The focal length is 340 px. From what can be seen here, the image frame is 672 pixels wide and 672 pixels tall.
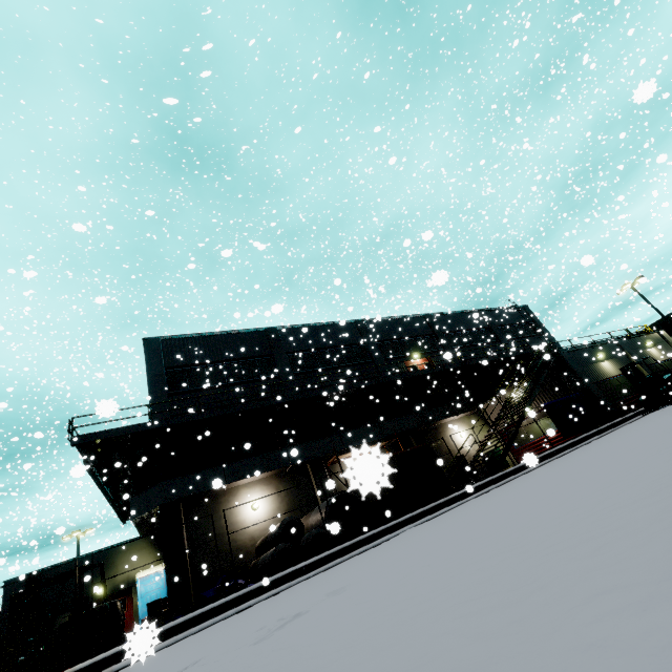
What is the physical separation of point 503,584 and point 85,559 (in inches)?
1095

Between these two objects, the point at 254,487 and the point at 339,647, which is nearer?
the point at 339,647

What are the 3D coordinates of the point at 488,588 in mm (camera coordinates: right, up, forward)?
(738, -1221, 1624)

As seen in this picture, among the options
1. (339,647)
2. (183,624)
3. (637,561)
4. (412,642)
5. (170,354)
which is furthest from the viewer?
(170,354)

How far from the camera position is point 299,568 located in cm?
749

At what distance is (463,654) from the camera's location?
1089 millimetres

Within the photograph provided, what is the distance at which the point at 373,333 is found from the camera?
96.2ft

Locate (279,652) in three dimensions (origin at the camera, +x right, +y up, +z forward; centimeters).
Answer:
(-36, -202, 215)

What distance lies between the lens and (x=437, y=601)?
68.8 inches

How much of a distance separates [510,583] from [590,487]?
7.03ft

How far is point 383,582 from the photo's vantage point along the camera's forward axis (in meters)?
2.98

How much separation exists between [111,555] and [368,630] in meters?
26.9

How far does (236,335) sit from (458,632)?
24.4 metres

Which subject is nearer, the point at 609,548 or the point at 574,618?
the point at 574,618

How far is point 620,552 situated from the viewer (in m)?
1.34

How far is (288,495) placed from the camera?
19.1 metres

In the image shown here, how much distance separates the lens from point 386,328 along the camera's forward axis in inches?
1194

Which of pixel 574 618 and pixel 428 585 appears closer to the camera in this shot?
pixel 574 618

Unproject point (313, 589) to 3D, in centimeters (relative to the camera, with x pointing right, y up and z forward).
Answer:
(-32, -363, 481)

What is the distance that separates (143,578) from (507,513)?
23.7 m

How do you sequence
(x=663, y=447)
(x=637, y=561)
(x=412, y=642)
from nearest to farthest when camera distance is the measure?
(x=637, y=561)
(x=412, y=642)
(x=663, y=447)

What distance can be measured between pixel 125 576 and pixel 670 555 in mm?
27878

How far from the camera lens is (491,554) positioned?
2186 mm
